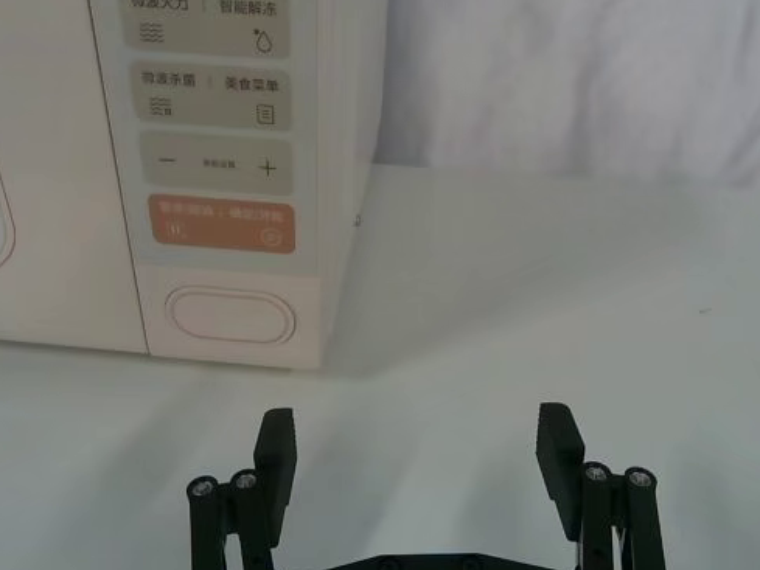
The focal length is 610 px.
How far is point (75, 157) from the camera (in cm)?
23.3
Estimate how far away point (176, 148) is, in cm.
22.7
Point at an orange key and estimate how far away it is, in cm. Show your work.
Position in the image: (221, 224)
Opposite edges: (151, 217), (294, 230)
Size in pixels = √((294 - 151)² + (230 - 217)²) = 144 px
True size ≈ 5.7 cm
Distance from the camera = focal length × true size / size in pixels = 610 × 5.7 / 144 = 24.1 cm
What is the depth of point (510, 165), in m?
0.591
